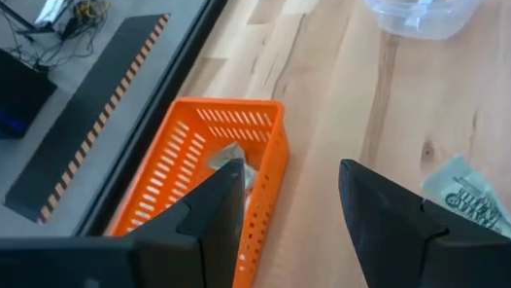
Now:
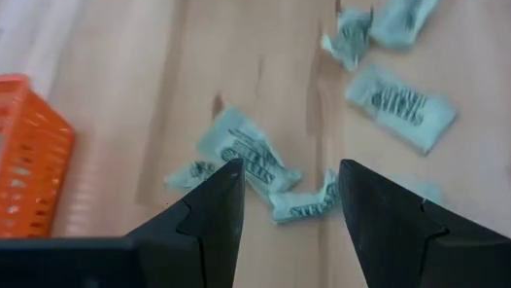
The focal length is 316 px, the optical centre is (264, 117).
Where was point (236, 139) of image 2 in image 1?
[462, 187]
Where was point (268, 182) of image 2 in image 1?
hidden
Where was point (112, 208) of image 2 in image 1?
[322, 224]
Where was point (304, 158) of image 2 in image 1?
out of view
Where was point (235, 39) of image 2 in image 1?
[446, 91]
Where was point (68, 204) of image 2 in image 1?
[284, 212]
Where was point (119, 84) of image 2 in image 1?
[329, 117]
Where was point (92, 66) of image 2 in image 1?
[304, 98]
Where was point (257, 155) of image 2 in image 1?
[484, 206]
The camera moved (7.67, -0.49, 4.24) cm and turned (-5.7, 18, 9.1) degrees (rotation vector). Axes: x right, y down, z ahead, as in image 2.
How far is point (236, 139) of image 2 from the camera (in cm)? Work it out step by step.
Same point in image 1: (462, 187)
Lens distortion: small
Corrected for the turn = (462, 187) rotated by (5.7, -18, -9.1) degrees = (347, 127)
Shift in x = 347 - 236 = 111 px
Pixels from centre = 347 - 264 = 83 px
Depth = (focal length * move right - pixels from centre * move ahead) / shift = (316 * 7.67 - 83 * 4.24) / 111 = (2423.72 - 351.92) / 111 = 2071.8 / 111 = 18.7 cm
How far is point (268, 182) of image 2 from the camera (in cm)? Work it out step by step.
Same point in image 1: hidden, so can't triangulate
Estimated depth ~ 18.3 cm
